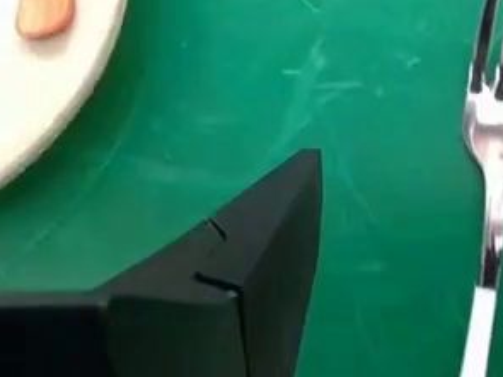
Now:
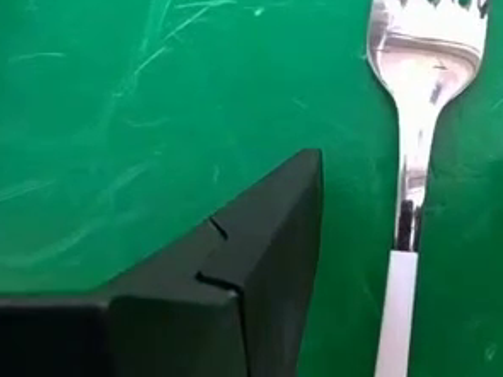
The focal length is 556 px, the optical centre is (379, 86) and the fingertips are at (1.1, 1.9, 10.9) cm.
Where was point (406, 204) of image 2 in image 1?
[489, 250]
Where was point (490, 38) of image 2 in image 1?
out of view
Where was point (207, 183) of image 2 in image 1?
[338, 222]
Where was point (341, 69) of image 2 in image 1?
[441, 139]
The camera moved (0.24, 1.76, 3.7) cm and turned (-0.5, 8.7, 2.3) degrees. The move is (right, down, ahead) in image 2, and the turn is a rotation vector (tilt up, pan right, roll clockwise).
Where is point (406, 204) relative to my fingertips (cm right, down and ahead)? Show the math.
Same point in image 1: (489, 250)
Lens distortion: small
Corrected for the turn = (489, 250) rotated by (0.5, -8.7, -2.3) degrees = (409, 239)
Disparity in y = 239 − 204 = 35 px
Pixels from centre = 239 − 86 = 153 px
Depth = (focal length × move down − pixels from centre × move ahead) / disparity = (556 × 1.76 − 153 × 3.7) / 35 = (978.56 − 566.1) / 35 = 412.46 / 35 = 11.8 cm
Right of the camera = (x − centre x) × depth / focal length = (406 − 379) × 11.8 / 556 = 0.6 cm
Down from the camera = (y − centre y) × depth / focal length = (204 − 86) × 11.8 / 556 = 2.5 cm
From the fingertips = (right, down, depth) − fingertips = (0.6, 2.5, 11.8) − (1.1, 1.9, 10.9) = (-0.5, 0.6, 0.9) cm
Between the fingers? maybe
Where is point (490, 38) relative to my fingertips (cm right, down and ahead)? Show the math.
Same point in image 1: out of view, so can't triangulate
Depth by eye ≈ 12.6 cm
Right of the camera = (x − centre x) × depth / focal length = (490 − 379) × 12.6 / 556 = 2.5 cm
Down from the camera = (y − centre y) × depth / focal length = (38 − 86) × 12.6 / 556 = -1.1 cm
From the fingertips = (right, down, depth) − fingertips = (2.5, -1.1, 12.6) − (1.1, 1.9, 10.9) = (1.4, -3.0, 1.7) cm
Between the fingers? no
